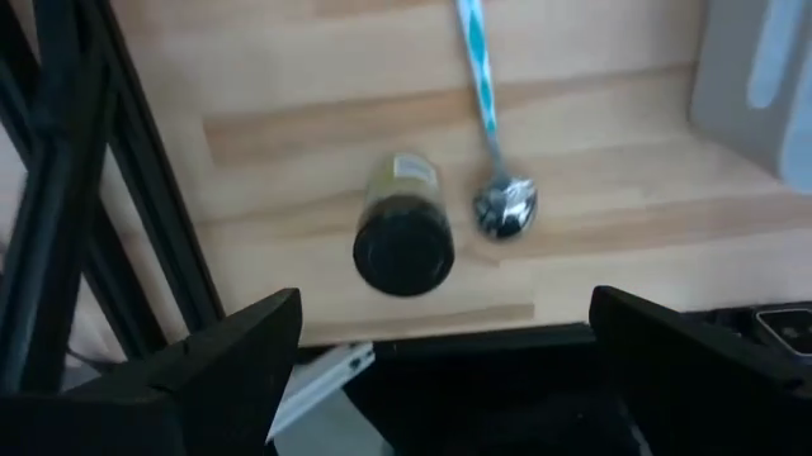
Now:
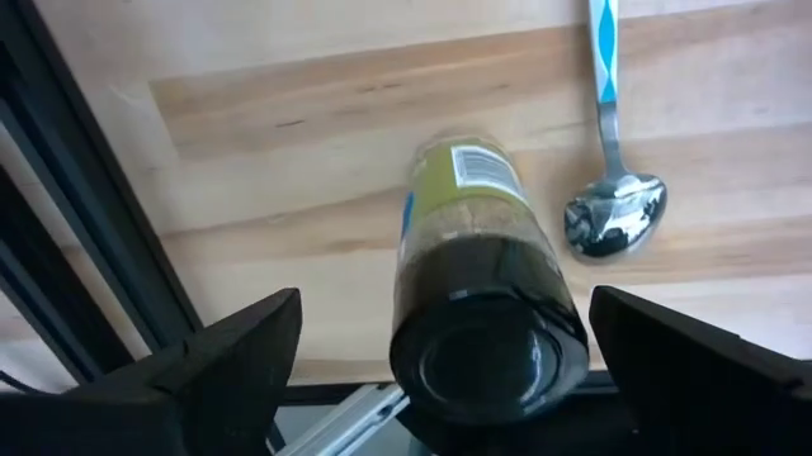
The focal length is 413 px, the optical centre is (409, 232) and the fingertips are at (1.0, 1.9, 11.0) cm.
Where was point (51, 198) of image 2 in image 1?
[132, 200]
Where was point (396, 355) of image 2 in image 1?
[357, 250]
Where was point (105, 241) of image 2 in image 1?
[164, 230]
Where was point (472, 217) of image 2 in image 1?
[400, 188]
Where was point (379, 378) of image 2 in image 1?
[351, 338]
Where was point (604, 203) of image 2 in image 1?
[500, 197]
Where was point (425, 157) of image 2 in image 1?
[380, 165]
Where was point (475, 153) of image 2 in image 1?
[408, 159]
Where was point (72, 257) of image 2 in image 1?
[127, 242]
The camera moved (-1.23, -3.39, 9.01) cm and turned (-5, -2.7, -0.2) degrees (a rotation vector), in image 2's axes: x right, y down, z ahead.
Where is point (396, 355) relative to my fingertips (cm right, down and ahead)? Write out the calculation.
Same point in image 1: (357, 250)
Lens distortion: small
Without the rotation = (357, 250) rotated by (5, 2.7, 0.2) degrees = (377, 214)
Shift in y = 214 - 355 = -141 px
Pixels from centre = 214 - 232 = -18 px
Depth = (focal length × move down - pixels from centre × move ahead) / shift = (413 × (-3.39) - (-18) × 9.01) / (-141) = (-1400.07 - (-162.18)) / (-141) = -1237.89 / (-141) = 8.8 cm
Right of the camera = (x - centre x) × depth / focal length = (396 - 409) × 8.8 / 413 = -0.3 cm
Down from the camera = (y - centre y) × depth / focal length = (355 - 232) × 8.8 / 413 = 2.6 cm
From the fingertips = (right, down, depth) - fingertips = (-0.3, 2.6, 8.8) - (1.0, 1.9, 11.0) = (-1.3, 0.7, -2.2) cm
Is that point where the fingertips would close? yes
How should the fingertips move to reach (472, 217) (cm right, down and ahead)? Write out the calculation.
Same point in image 1: (400, 188)
Lens distortion: small
Without the rotation = (400, 188) rotated by (5, 2.7, 0.2) degrees = (420, 151)
Shift in y = 151 - 217 = -66 px
Pixels from centre = 151 - 232 = -81 px
Depth = (focal length × move down - pixels from centre × move ahead) / shift = (413 × (-3.39) - (-81) × 9.01) / (-66) = (-1400.07 - (-729.81)) / (-66) = -670.26 / (-66) = 10.2 cm
Right of the camera = (x - centre x) × depth / focal length = (472 - 409) × 10.2 / 413 = 1.6 cm
Down from the camera = (y - centre y) × depth / focal length = (217 - 232) × 10.2 / 413 = -0.4 cm
From the fingertips = (right, down, depth) - fingertips = (1.6, -0.4, 10.2) - (1.0, 1.9, 11.0) = (0.6, -2.3, -0.8) cm
Is that point where the fingertips would close? no
